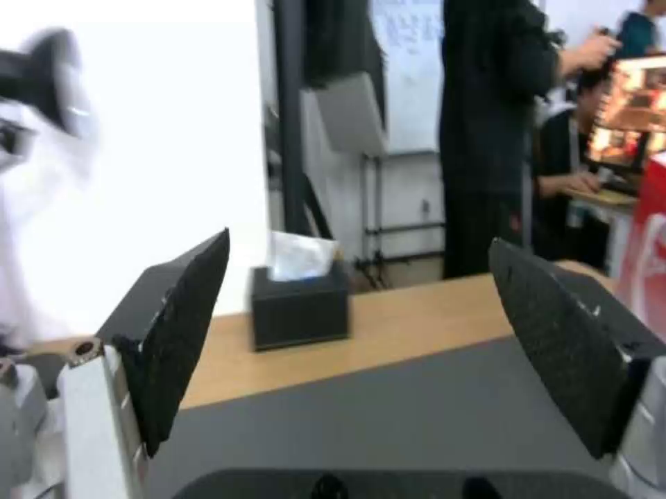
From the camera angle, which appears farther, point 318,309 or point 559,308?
point 318,309

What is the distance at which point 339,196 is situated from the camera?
308.5cm

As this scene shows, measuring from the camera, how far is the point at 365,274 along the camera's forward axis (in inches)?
109.25

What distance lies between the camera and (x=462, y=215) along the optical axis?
131.1 cm

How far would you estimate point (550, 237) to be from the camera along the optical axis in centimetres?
191.0

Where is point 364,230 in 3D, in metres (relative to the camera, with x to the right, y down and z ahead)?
(0.310, -0.138, 3.137)

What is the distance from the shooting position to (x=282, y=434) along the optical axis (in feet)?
1.605

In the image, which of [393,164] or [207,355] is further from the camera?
[393,164]

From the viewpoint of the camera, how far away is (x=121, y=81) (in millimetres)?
666

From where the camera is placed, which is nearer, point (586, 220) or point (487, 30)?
point (487, 30)

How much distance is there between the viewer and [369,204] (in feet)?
10.201

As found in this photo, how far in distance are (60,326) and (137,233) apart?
23.3 centimetres

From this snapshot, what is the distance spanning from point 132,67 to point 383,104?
1490mm

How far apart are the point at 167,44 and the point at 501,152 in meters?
1.052

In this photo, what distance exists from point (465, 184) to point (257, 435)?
1.064m

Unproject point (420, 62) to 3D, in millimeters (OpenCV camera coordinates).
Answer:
(719, -1136, 2727)

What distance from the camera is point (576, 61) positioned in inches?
42.92

